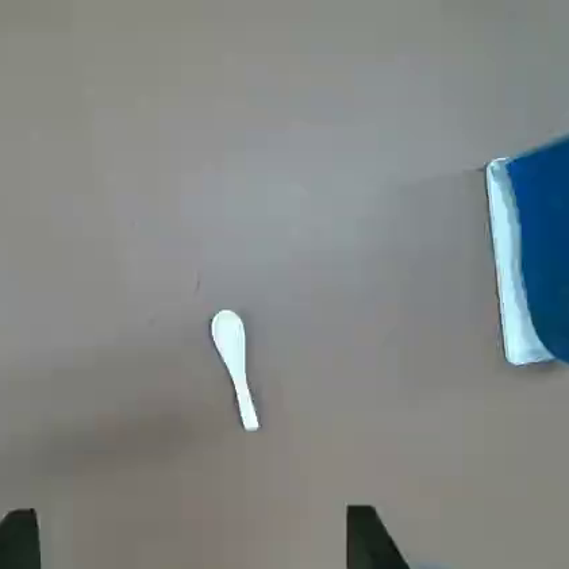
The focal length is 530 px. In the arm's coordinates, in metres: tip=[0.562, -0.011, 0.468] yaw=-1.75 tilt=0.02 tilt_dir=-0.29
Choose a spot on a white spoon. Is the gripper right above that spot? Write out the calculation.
White spoon: at (229, 331)
Where the gripper would land: (219, 336)
Error right in the image ~ 0.011 m
Error up in the image ~ 0.006 m
Image right, in the arm's axes = (cos(yaw), sin(yaw)) = (cos(-1.75), sin(-1.75)) = (-0.178, -0.984)
Image up, in the arm's axes = (-sin(yaw), cos(yaw)) = (0.984, -0.178)
Move = error right * image right + error up * image up = 0.011 * (-0.178, -0.984) + 0.006 * (0.984, -0.178) = (0.004, -0.012) m
Goal = tip + move = (0.562, -0.011) + (0.004, -0.012) = (0.566, -0.023) m
Distance to move = sqrt(0.004**2 + (-0.012)**2) = 0.013 m
Lined up (within 0.02 m)? 0.013 < 0.02, so yes
